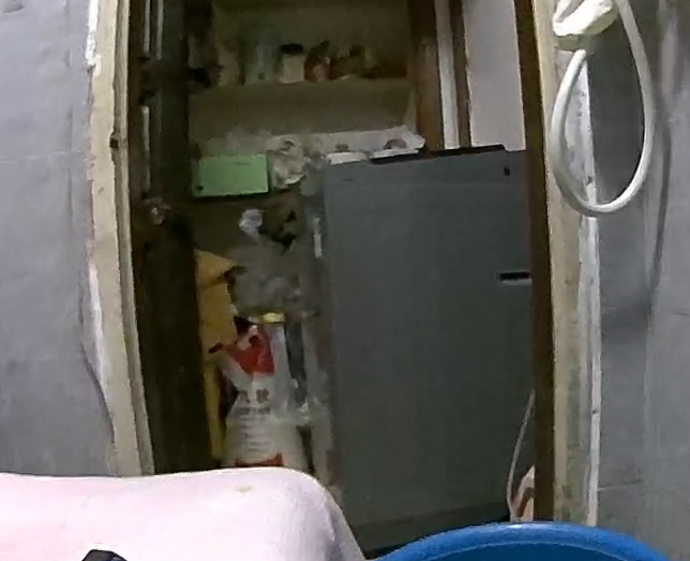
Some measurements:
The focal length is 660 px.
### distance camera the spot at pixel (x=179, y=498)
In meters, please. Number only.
0.468

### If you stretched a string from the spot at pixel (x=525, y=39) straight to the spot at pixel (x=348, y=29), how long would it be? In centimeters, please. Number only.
129.2

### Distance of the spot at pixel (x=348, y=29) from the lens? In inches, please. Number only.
88.3

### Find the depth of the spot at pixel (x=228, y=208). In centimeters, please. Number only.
197.4

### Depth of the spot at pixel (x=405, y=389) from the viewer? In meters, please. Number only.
1.349

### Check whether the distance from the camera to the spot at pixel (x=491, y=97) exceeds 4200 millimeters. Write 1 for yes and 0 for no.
0

